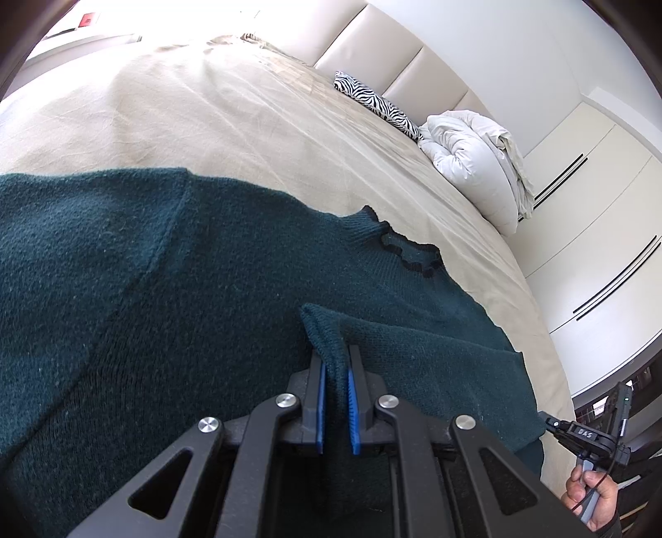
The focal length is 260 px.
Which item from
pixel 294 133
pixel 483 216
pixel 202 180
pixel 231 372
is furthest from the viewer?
pixel 483 216

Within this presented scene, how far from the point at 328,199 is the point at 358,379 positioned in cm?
16.1

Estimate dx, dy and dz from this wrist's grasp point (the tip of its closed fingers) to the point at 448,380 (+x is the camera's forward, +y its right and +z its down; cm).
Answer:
(4.2, 9.1, 3.9)

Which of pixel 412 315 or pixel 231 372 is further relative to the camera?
pixel 412 315

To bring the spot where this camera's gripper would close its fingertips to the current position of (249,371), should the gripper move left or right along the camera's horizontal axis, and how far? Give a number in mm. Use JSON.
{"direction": "left", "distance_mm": 32}

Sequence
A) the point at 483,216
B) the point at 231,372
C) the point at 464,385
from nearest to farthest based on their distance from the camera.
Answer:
the point at 231,372
the point at 464,385
the point at 483,216

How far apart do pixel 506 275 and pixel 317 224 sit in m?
0.641

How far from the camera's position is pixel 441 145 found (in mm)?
1086

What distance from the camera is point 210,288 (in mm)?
94

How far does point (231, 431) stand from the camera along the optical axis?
6.5cm

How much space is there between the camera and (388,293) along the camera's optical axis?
184 millimetres

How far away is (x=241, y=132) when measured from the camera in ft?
0.629

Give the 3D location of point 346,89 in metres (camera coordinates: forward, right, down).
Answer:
(1.008, 0.078, -0.998)

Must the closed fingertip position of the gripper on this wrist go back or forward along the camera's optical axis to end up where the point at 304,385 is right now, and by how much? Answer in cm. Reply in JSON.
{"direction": "back", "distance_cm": 4.1}

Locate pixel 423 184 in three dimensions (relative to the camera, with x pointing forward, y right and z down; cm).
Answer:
(54.7, 22.2, -24.1)

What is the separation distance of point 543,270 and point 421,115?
4.740 feet

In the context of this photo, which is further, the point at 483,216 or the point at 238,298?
the point at 483,216

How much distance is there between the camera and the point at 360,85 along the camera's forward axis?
3.446 feet

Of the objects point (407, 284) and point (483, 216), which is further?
point (483, 216)

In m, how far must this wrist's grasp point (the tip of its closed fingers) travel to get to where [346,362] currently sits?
0.024

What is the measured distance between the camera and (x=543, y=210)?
1.499 metres

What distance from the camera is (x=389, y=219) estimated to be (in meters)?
0.266

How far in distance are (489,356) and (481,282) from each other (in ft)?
0.684

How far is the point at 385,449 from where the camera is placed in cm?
6.3

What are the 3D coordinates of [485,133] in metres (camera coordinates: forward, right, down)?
(0.878, 0.733, -0.718)

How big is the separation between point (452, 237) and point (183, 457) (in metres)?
0.451

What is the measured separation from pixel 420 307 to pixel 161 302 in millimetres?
187
